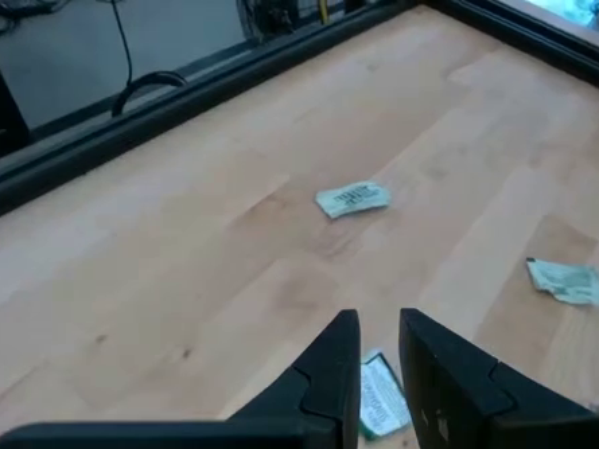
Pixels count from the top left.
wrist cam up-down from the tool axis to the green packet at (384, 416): 12.5 centimeters down
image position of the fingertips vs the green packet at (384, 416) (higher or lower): higher
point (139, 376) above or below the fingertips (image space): below
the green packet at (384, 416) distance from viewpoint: 25.5 centimeters
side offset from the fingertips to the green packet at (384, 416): 1.8 centimeters to the right
